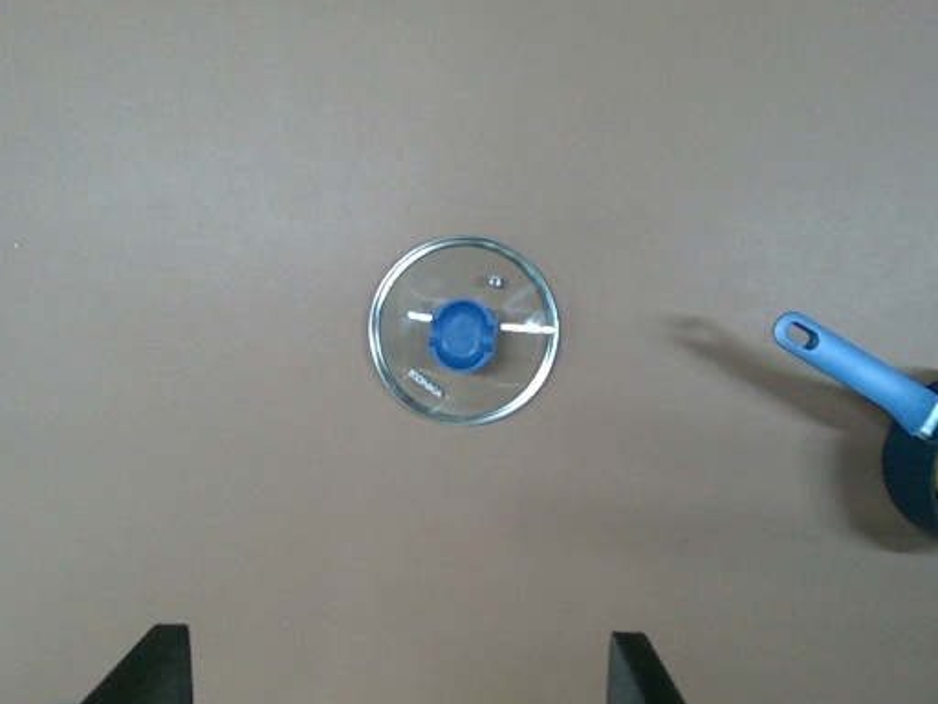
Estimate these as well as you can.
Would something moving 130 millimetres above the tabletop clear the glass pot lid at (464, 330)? yep
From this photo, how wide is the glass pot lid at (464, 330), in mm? 173
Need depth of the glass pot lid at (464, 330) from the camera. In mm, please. 600
